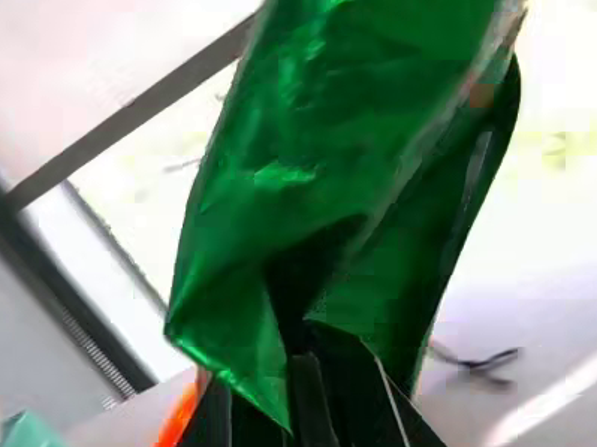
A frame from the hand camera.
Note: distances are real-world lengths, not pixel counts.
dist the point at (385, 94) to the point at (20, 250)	33.6 in.
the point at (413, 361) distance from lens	4.9 in.
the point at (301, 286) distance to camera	3.2 in.
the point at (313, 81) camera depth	3.0 in.
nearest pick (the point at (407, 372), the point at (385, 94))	The point at (385, 94).
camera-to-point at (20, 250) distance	32.3 in.
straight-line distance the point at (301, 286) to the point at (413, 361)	2.1 in.
